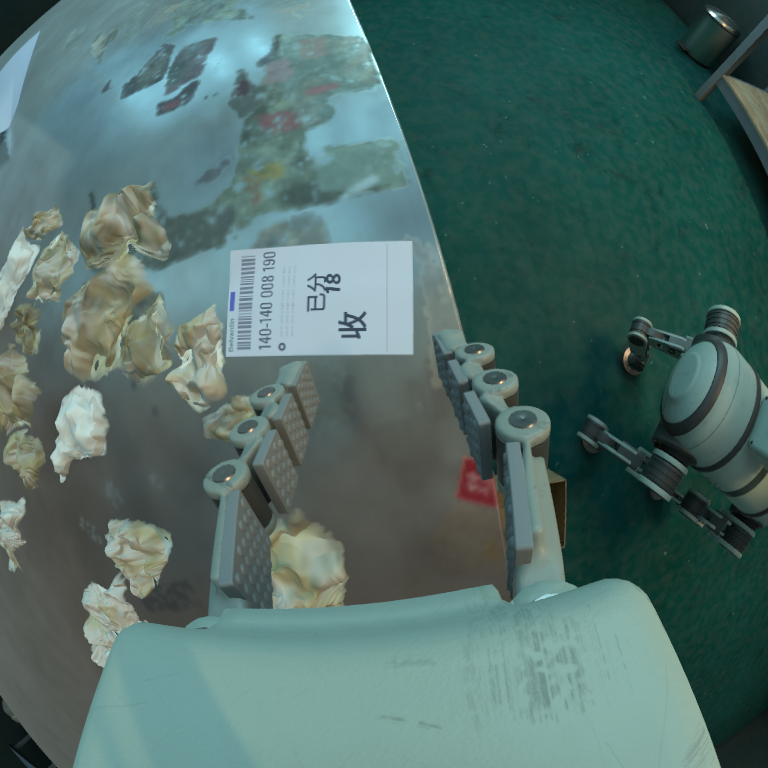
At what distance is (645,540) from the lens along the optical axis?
97.1 cm

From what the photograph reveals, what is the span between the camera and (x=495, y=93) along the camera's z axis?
1.01 meters

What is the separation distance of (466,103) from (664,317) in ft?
3.34

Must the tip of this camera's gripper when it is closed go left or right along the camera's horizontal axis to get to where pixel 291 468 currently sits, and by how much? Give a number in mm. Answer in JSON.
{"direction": "left", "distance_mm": 28}

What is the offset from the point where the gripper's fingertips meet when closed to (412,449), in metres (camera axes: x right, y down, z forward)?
(0.022, 0.040, 0.079)

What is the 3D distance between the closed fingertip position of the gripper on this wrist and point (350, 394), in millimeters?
84

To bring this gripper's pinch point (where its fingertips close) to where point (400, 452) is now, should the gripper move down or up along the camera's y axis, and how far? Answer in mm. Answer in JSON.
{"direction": "down", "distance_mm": 42}

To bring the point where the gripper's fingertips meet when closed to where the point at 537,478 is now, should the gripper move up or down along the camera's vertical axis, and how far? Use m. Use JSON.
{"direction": "down", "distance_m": 0.021}

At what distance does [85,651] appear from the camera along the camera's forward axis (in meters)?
0.25

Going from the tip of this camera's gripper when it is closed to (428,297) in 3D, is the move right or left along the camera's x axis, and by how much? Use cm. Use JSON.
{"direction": "right", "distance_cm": 3.3}

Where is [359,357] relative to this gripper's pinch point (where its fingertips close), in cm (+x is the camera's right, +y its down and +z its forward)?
(-1.1, -1.8, 8.2)

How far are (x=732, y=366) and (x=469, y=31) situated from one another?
5.245 ft

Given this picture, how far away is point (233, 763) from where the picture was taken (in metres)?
0.02

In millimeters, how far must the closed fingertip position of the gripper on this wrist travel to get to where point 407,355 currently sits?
84

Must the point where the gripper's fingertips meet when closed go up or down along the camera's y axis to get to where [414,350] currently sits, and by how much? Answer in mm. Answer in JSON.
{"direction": "up", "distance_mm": 22}

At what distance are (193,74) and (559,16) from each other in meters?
1.97

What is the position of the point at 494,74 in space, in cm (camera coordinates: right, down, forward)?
(42.6, -119.3, 101.1)

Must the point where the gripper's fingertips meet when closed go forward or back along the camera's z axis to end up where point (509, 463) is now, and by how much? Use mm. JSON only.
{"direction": "back", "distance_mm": 71}

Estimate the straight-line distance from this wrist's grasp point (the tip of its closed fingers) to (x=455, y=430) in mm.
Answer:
96

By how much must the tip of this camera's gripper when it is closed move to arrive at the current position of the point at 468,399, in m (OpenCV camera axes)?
(0.029, 0.003, -0.043)
